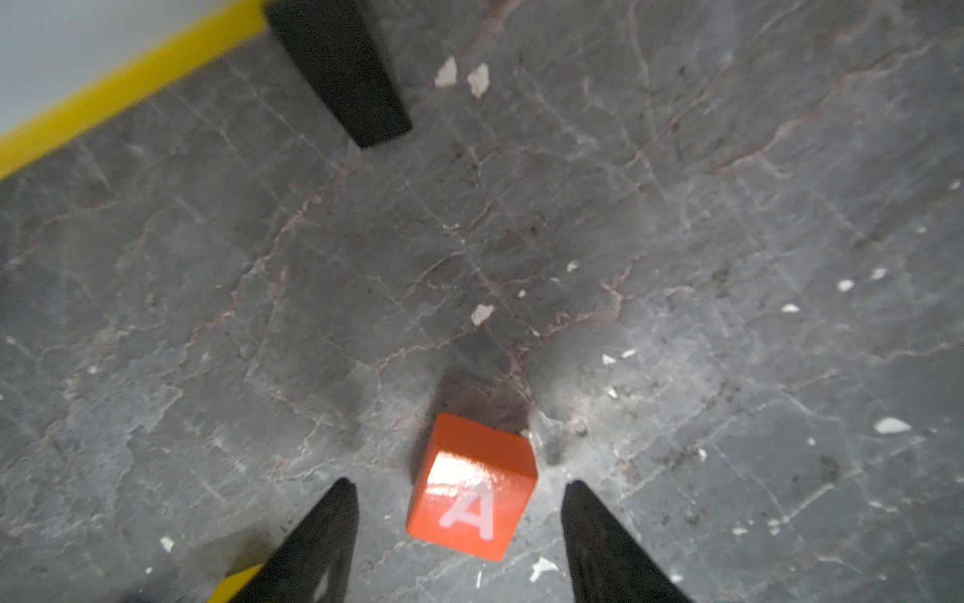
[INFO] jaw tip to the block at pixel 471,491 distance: 0.4 centimeters
